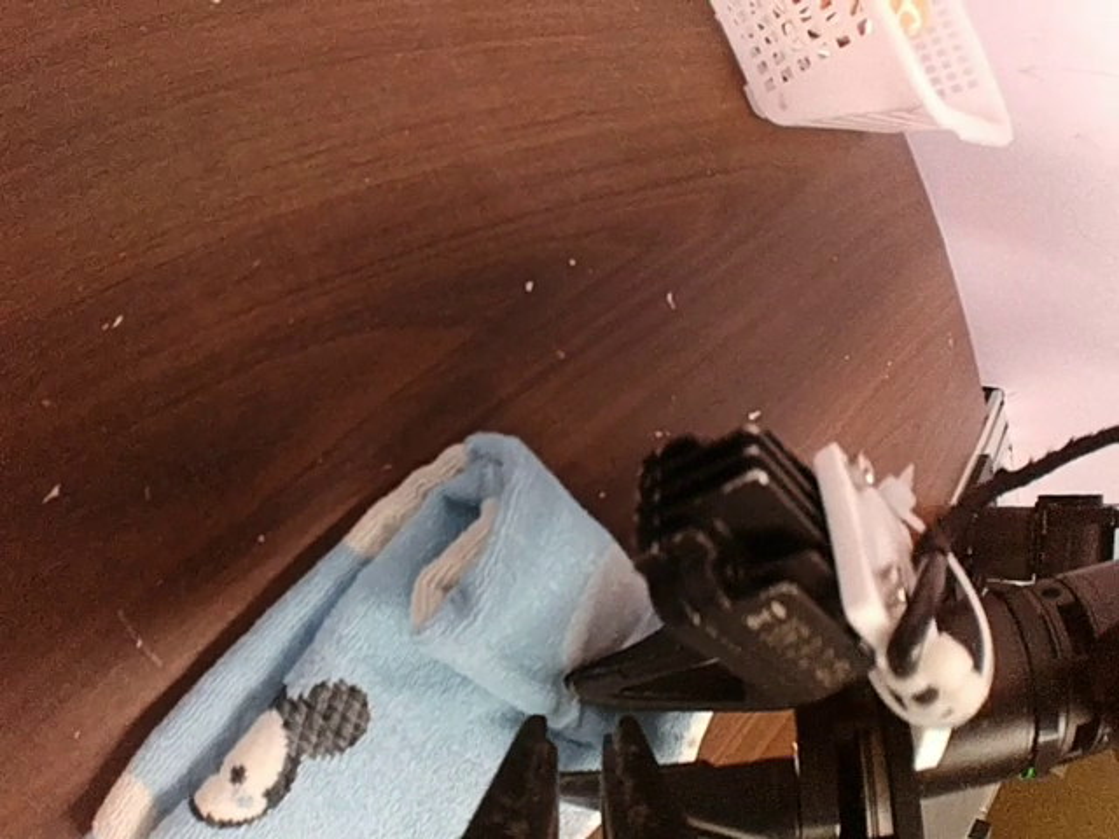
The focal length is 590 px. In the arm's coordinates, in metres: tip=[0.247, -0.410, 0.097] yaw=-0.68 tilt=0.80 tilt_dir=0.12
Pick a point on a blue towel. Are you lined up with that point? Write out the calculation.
Blue towel: at (362, 715)
Where the gripper would land if lowered straight down: (454, 669)
Gap right in the picture ≈ -0.020 m
Gap up in the picture ≈ -0.015 m
Picture right, in the arm's axes = (cos(yaw), sin(yaw)) = (cos(-0.68), sin(-0.68)) = (0.778, -0.629)
Picture up, in the arm's axes = (-sin(yaw), cos(yaw)) = (0.629, 0.778)
Move = gap right × picture right + gap up × picture up = -0.020 × (0.778, -0.629) + (-0.015) × (0.629, 0.778) = (-0.025, 0.001) m
Target = tip + move = (0.247, -0.410) + (-0.025, 0.001) = (0.222, -0.409) m
Length of the move = √((-0.025)² + 0.001²) = 0.025 m
Lined up (within 0.02 m)? 0.025 ≥ 0.02, so no
